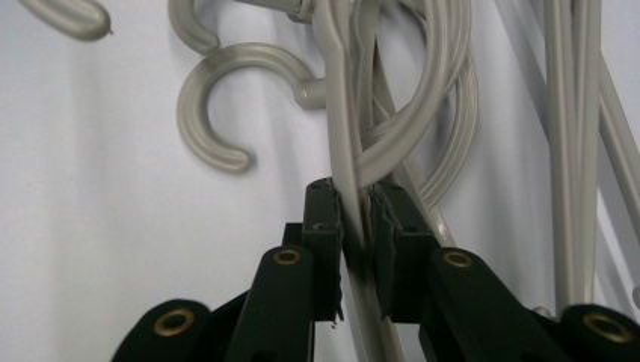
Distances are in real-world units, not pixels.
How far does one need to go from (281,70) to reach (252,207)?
0.214 ft

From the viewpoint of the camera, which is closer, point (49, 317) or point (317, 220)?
point (317, 220)

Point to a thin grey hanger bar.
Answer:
[340, 136]

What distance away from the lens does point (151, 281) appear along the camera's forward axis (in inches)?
5.27

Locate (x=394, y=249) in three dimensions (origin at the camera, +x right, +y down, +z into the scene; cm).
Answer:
(1.7, 1.5, 7.3)

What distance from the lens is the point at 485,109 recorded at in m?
0.165

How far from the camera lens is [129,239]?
0.137m

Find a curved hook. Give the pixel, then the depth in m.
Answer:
[193,104], 0.148 m

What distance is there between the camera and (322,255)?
0.242 ft

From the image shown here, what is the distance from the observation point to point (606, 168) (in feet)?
0.529

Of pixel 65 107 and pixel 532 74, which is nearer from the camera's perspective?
pixel 65 107

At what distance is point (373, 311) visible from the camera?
0.286ft

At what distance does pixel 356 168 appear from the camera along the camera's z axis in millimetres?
98

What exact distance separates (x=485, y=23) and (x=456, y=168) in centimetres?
9.4

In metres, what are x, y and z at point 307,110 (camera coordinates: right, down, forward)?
(-0.006, -0.034, 0.157)

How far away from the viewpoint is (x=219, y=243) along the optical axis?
13.9cm

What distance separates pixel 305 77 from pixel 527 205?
0.121 m

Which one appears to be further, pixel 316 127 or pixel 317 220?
pixel 316 127
